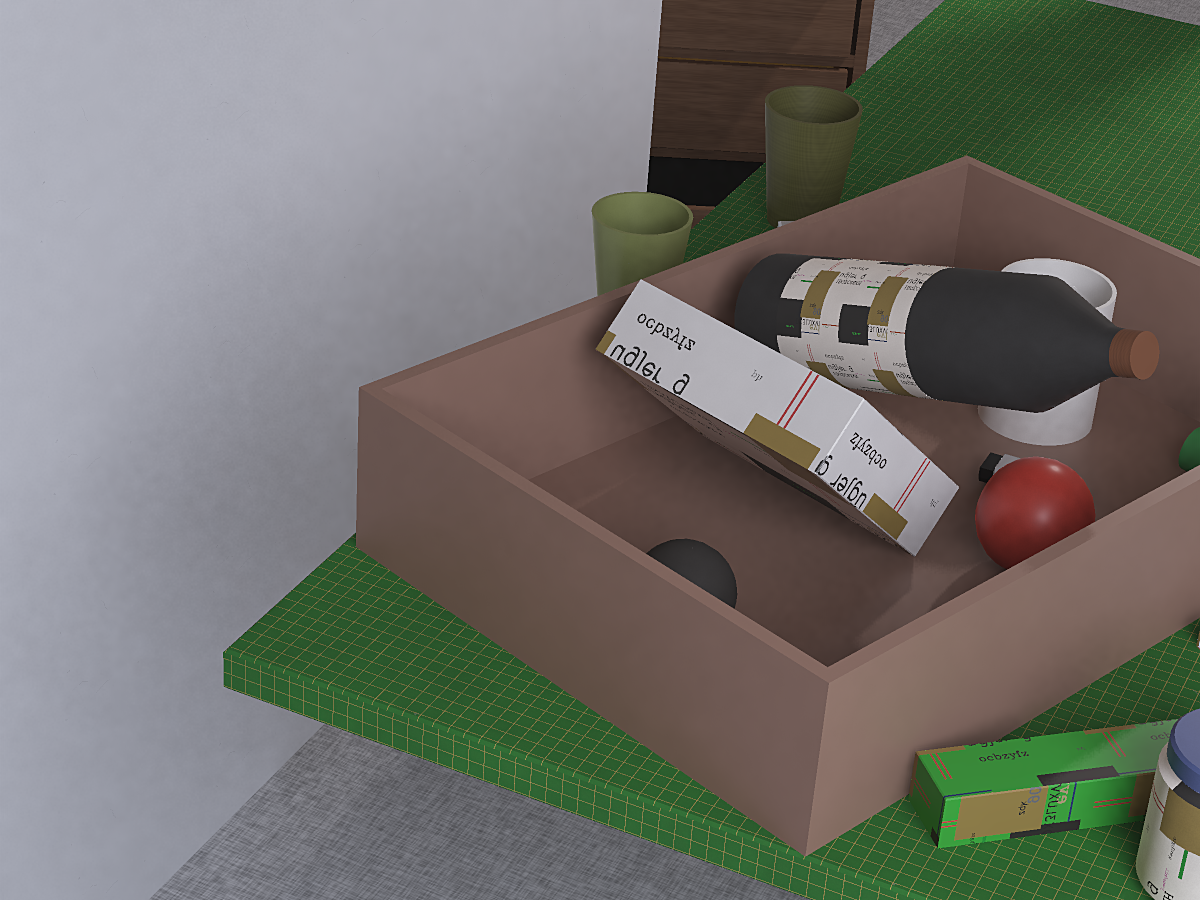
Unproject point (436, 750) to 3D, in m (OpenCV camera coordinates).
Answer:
(-0.097, 0.179, 1.535)

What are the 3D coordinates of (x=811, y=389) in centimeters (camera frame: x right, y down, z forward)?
(13.2, -3.8, 161.0)

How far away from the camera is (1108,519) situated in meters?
1.546

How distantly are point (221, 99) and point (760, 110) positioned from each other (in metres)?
1.459

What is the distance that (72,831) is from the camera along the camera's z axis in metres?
2.189

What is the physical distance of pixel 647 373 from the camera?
1.677 m

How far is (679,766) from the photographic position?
150.4 cm

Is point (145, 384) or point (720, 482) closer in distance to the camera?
point (720, 482)

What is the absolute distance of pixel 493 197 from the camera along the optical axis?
2.610 meters

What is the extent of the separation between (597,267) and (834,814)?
0.613m

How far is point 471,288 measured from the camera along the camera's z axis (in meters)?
2.623

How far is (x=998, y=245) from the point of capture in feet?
6.508

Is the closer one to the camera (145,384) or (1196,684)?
(1196,684)

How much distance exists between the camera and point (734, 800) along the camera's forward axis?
4.842 feet

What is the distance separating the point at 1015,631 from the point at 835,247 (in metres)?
0.476

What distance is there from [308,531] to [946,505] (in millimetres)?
886

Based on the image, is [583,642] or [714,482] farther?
[714,482]

